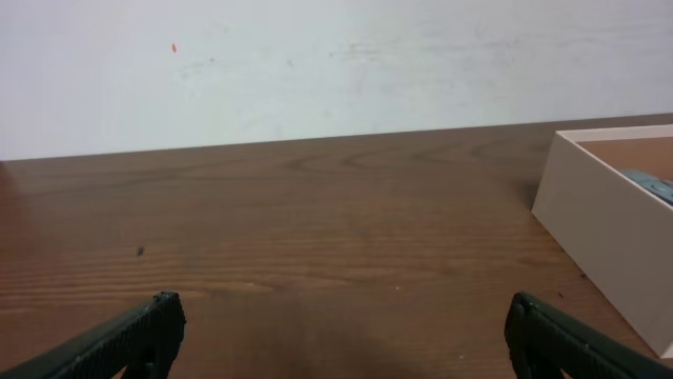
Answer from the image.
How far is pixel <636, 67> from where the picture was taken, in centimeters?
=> 56.9 cm
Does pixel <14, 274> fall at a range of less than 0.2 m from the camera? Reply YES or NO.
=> NO
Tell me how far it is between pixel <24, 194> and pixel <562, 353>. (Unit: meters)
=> 0.669 m
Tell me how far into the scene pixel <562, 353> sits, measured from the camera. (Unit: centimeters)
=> 7.5 cm
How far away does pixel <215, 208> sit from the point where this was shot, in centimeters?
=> 44.0 cm
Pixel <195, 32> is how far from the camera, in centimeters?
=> 50.3 cm
